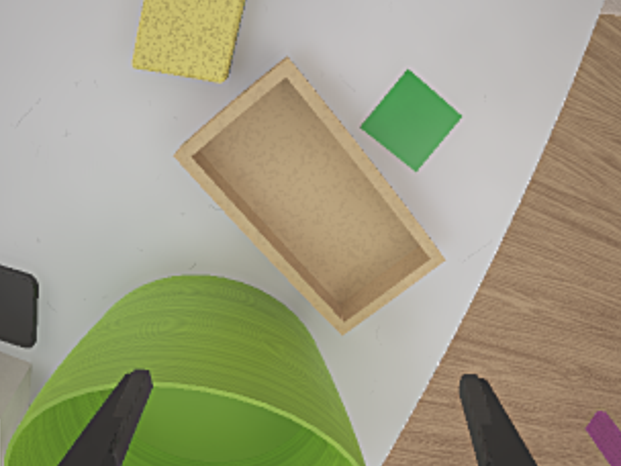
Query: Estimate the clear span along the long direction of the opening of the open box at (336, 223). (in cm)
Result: 15.6
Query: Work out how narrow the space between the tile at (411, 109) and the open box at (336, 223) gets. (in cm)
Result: 0.8
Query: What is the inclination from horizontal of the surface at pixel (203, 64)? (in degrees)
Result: 0
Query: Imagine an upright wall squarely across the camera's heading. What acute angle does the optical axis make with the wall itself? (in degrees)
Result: 22
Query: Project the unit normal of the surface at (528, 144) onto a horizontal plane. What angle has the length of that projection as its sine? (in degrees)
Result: 0
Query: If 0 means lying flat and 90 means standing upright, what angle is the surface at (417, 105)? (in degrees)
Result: 0
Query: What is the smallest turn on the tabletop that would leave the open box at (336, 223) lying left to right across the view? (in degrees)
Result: 51
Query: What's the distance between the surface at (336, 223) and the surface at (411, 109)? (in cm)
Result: 9.5
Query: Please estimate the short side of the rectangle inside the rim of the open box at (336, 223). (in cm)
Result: 7.6
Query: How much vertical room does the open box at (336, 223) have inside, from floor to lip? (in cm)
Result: 2.6
